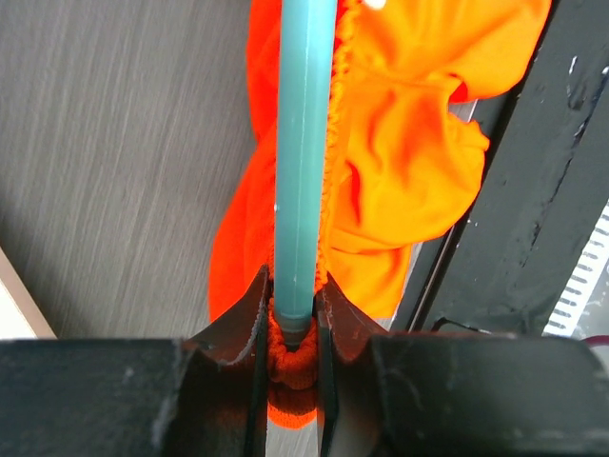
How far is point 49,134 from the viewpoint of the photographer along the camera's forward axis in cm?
29.6

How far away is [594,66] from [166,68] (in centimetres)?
33.8

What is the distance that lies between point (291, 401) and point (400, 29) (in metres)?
0.248

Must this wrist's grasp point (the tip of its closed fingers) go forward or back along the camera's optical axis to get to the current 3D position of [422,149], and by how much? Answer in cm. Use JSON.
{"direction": "forward", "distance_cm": 10.9}

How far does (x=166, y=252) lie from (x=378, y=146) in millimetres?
190

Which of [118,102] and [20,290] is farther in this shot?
[118,102]

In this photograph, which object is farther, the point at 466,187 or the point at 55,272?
the point at 55,272

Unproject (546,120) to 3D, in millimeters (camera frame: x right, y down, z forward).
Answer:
(196, -89, 300)

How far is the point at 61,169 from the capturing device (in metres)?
0.300

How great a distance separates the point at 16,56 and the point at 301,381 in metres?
0.340

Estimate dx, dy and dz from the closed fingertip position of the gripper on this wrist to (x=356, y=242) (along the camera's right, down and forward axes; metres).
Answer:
(0.041, -0.010, 0.126)

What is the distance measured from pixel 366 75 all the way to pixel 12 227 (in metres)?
0.307

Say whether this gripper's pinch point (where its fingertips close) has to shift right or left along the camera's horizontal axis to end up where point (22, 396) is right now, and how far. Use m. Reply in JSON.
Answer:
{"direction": "left", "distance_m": 0.020}

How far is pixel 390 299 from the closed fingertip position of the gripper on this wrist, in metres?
0.168

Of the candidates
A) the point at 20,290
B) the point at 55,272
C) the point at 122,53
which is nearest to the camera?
the point at 20,290

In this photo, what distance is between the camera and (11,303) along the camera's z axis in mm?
250

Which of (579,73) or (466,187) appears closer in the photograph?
(466,187)

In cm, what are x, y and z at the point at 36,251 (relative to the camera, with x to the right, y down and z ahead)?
(-22.4, 1.8, 30.8)

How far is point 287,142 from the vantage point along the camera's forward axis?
83 millimetres

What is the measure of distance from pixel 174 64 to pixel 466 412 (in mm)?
319

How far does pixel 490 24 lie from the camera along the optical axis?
10.50 inches

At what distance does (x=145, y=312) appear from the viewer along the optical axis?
317 millimetres

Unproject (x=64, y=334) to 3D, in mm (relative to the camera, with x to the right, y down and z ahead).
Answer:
(-208, 90, 319)

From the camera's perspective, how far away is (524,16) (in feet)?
0.863

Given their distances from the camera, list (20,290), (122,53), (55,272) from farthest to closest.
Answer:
(55,272) > (122,53) > (20,290)

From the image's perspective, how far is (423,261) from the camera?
31.9cm

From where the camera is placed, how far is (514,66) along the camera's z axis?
10.20 inches
